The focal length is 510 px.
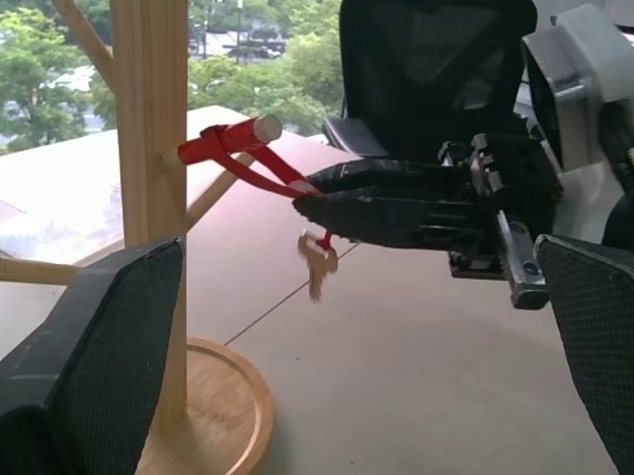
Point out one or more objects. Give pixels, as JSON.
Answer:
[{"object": "small silver key", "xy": [317, 259]}]

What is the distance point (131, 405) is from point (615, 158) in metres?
0.16

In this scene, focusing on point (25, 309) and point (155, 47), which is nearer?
point (155, 47)

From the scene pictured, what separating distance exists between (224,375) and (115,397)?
10.42 inches

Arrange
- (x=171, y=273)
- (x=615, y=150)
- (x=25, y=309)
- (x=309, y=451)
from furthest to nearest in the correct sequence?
1. (x=25, y=309)
2. (x=309, y=451)
3. (x=615, y=150)
4. (x=171, y=273)

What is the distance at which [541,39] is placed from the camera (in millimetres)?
180

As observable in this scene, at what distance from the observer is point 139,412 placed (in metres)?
0.08

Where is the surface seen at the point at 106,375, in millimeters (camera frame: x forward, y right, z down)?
(68, -28, 18)

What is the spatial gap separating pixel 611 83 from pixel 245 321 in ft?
0.99

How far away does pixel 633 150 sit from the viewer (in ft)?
0.51

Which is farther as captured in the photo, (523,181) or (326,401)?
(326,401)

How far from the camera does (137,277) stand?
80mm

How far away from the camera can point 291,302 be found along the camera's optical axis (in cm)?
42.5

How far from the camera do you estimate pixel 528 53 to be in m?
0.18

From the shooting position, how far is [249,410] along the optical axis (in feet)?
1.00

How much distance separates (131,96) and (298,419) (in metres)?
0.22

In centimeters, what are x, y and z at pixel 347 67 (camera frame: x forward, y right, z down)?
(99.8, 6.0, -33.6)

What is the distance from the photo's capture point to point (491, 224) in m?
0.20
